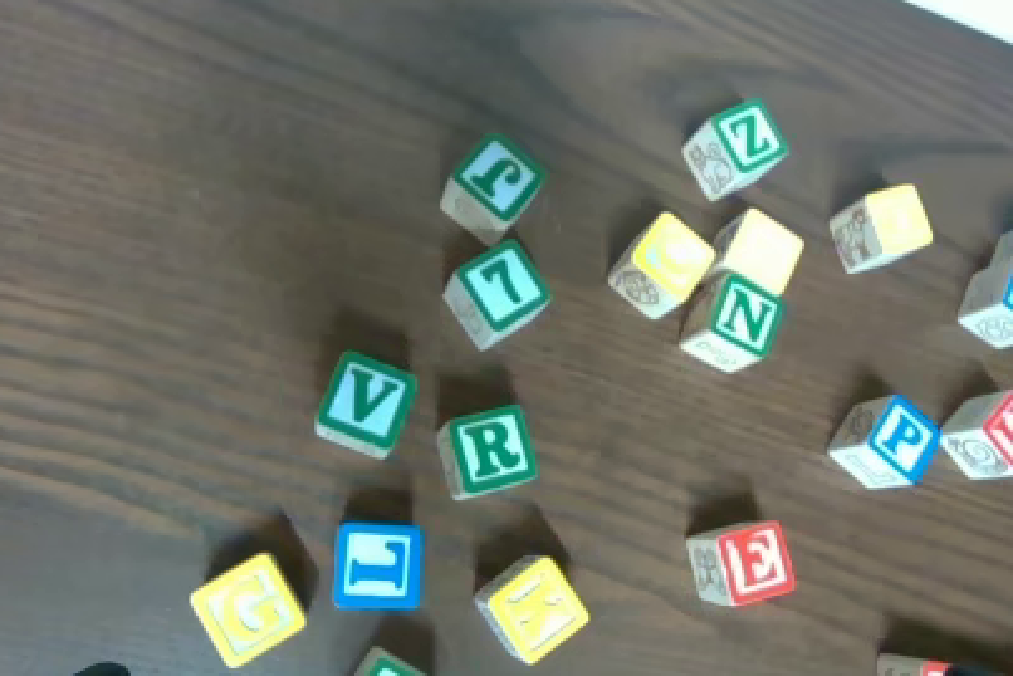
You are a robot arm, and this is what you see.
To line the yellow cube near (657, 275) up vertically with the blue-edged block near (378, 549) in the picture, must the yellow cube near (657, 275) slide to the left? Answer: Yes.
From the camera's view, which side of the blue-edged block near (378, 549) should you push, left or right, to slide it away from the yellow cube near (657, 275)? Answer: Right.
